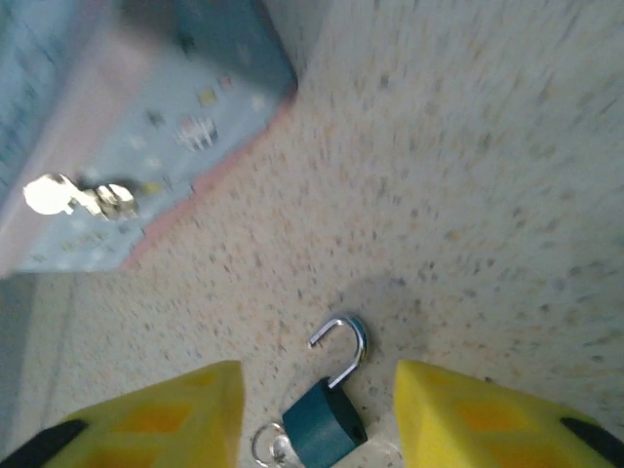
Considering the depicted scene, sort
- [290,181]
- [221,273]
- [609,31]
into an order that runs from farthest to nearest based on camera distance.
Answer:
[221,273] → [290,181] → [609,31]

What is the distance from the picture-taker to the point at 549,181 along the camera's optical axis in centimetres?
10.0

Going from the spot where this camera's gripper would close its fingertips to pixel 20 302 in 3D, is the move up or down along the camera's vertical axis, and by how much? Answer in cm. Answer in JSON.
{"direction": "down", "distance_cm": 2.7}

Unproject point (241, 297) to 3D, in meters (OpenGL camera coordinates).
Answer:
(-0.032, -0.027, -0.170)

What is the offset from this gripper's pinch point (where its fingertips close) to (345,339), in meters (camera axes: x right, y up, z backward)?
(0.010, -0.002, -0.043)

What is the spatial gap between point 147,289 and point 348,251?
5.47 inches

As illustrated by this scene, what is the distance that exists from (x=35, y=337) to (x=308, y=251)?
31.5cm

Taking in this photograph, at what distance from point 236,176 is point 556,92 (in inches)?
4.97

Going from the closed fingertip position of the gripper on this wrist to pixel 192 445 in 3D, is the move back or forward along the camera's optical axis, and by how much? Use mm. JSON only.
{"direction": "back", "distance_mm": 33}

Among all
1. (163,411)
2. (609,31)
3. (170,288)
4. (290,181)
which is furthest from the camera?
(170,288)

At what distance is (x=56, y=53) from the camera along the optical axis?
4.62 inches

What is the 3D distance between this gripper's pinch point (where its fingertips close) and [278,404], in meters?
0.071

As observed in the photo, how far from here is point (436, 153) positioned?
119 millimetres

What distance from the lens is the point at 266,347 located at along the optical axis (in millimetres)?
159

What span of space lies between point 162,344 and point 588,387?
191mm

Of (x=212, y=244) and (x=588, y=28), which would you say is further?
(x=212, y=244)

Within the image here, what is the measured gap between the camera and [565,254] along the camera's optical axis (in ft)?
0.317

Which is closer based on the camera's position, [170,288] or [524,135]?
[524,135]

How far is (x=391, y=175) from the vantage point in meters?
0.128

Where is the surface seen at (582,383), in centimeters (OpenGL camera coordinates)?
(6.6, -3.6, -9.3)

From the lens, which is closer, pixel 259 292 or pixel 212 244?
pixel 259 292

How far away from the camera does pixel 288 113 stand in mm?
159

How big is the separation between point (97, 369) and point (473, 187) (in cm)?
26.1

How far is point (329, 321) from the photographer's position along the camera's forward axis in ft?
0.460

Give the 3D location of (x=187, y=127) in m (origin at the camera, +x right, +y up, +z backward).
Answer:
(-0.047, 0.042, -0.143)

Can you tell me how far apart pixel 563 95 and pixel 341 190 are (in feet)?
0.235

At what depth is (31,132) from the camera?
129mm
